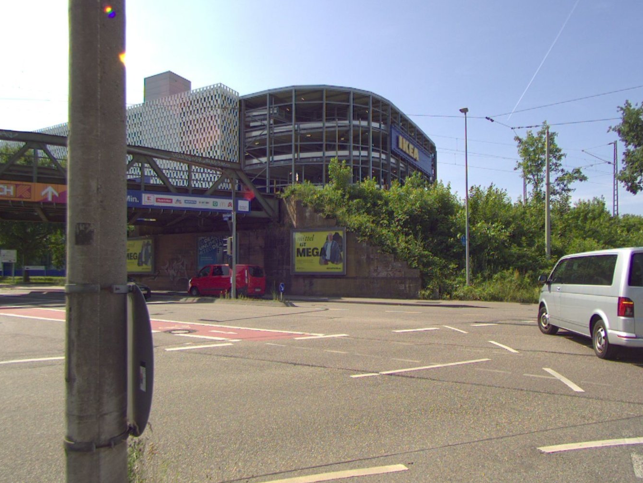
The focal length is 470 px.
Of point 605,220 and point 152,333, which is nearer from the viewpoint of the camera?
point 152,333

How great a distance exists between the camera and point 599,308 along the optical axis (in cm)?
870

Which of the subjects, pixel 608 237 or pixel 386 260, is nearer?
pixel 386 260

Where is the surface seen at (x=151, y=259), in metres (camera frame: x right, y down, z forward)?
(-13.35, 1.38, 36.32)

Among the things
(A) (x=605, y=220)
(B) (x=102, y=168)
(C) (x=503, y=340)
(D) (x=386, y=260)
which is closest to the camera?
(B) (x=102, y=168)

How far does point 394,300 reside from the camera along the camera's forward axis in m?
24.3

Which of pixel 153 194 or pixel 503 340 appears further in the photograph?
pixel 153 194

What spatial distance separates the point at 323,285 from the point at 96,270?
1105 inches

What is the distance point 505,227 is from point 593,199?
76.9 ft

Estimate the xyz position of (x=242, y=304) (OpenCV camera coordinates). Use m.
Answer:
(-3.47, 2.63, 20.36)

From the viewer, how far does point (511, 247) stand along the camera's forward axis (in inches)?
1135

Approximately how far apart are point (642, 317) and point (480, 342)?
10.2ft

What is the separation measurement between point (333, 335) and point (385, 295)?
633 inches

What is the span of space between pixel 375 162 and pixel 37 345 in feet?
239

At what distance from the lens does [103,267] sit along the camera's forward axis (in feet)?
5.63

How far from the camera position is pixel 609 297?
8.24 metres

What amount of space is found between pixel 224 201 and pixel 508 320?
811 inches

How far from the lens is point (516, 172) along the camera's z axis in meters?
37.2

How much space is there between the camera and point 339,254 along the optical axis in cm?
2908

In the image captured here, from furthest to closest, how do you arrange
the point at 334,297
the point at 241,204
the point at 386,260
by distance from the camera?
the point at 241,204 → the point at 386,260 → the point at 334,297

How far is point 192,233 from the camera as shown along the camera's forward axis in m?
34.9

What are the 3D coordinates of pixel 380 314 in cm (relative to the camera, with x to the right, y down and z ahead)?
(203, 242, 1630)

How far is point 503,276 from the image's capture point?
2637cm
